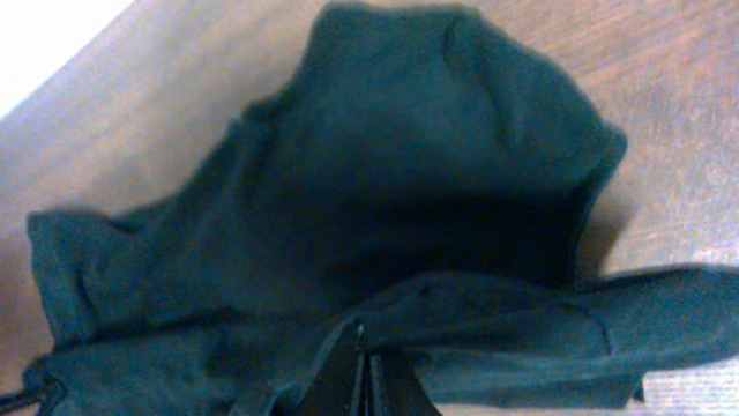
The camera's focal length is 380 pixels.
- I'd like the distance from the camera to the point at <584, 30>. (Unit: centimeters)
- 17.1 centimeters
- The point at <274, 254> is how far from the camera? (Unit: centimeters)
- 23.6 centimeters
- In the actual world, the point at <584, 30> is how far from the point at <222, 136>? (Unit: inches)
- 9.2 inches
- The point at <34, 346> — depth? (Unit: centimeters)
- 38.3 centimeters
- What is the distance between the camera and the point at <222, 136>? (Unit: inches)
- 10.8 inches
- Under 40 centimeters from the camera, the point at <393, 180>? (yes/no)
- Yes
